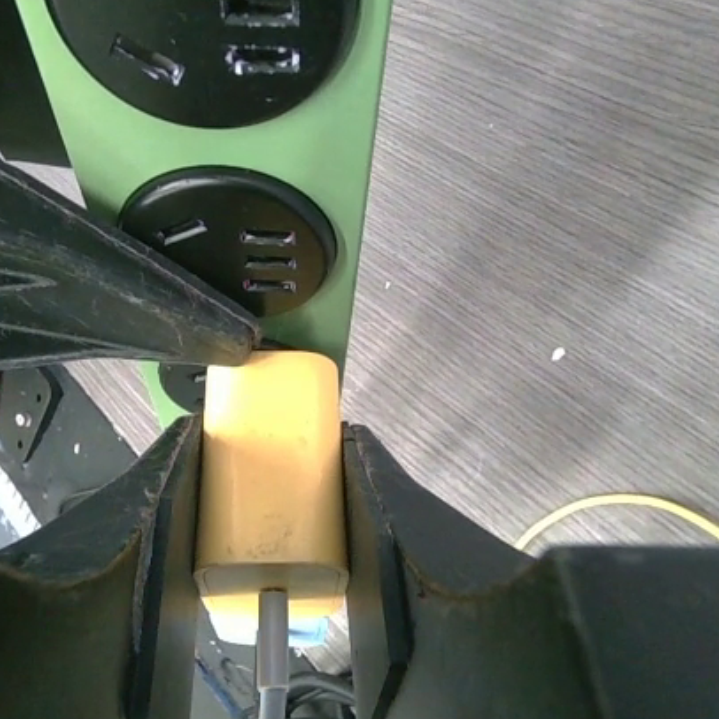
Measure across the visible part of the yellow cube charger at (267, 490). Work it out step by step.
Real size ~ 4.3 cm
Edges: (261, 351), (272, 584)
Size in the image = sqrt((272 - 261)**2 + (584 - 351)**2) = 233 px
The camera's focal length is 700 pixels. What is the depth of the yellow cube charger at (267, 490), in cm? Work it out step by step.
Distance = focal length * real size / size in the image = 700 * 4.3 / 233 = 12.9 cm
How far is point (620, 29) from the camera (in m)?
0.249
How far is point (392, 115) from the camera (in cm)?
30.7
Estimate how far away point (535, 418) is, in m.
0.269
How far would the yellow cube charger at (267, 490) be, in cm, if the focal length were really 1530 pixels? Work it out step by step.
Distance = focal length * real size / size in the image = 1530 * 4.3 / 233 = 28.2 cm
